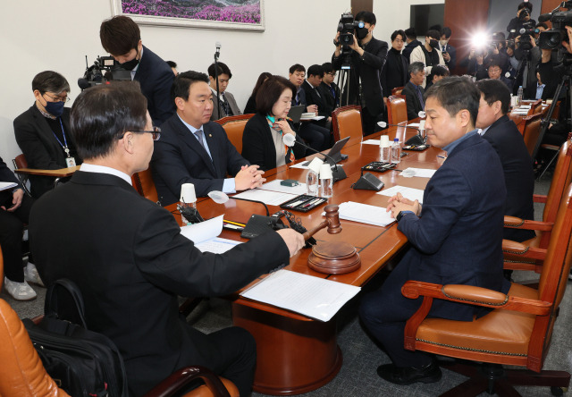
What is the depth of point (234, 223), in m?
1.886
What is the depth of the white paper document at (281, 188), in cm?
244.9
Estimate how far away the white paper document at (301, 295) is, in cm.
133.1
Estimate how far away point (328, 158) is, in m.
2.650
